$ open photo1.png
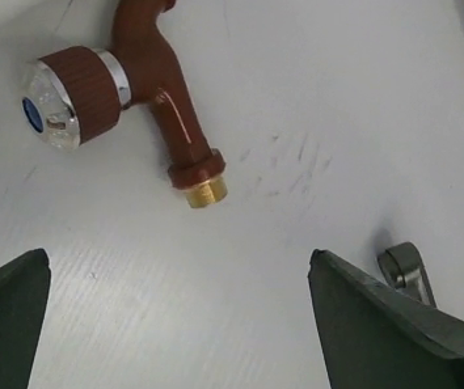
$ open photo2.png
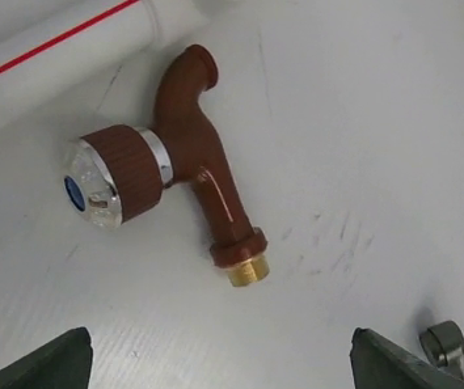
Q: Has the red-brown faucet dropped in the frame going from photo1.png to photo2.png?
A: yes
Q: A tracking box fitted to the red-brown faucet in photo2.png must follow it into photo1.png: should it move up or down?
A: up
